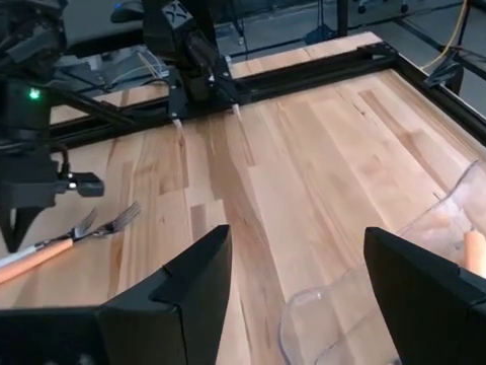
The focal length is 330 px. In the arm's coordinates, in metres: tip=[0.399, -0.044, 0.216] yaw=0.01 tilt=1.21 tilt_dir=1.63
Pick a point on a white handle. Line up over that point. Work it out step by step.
White handle: at (29, 249)
Spot straight below the gripper: below the image
Gap right in the image ~ -0.356 m
Gap up in the image ~ 0.184 m
Image right, in the arm's axes = (cos(yaw), sin(yaw)) = (cos(0.01), sin(0.01)) = (1.000, 0.010)
Image up, in the arm's axes = (-sin(yaw), cos(yaw)) = (-0.010, 1.000)
Move = gap right * image right + gap up * image up = -0.356 * (1.000, 0.010) + 0.184 * (-0.010, 1.000) = (-0.358, 0.180) m
New position = tip + move = (0.399, -0.044) + (-0.358, 0.180) = (0.041, 0.136) m
Distance to move = sqrt((-0.358)**2 + 0.180**2) = 0.401 m
Lined up before moving (within 0.02 m)? 0.401 >= 0.02, so no
